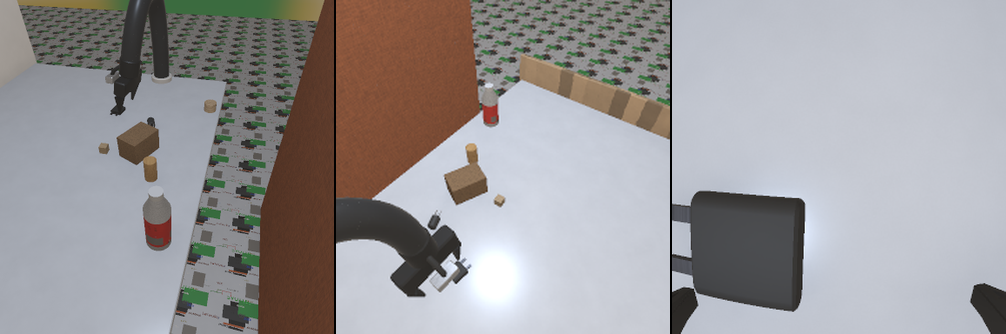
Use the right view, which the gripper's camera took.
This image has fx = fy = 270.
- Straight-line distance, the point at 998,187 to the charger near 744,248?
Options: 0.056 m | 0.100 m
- 0.100 m
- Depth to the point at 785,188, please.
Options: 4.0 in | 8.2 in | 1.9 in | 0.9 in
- 4.0 in
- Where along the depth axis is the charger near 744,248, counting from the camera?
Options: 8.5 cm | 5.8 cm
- 8.5 cm
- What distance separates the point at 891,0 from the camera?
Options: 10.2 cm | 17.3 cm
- 10.2 cm
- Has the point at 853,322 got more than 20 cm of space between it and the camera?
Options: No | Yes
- No
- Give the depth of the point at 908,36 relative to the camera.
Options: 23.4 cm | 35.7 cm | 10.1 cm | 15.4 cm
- 10.1 cm
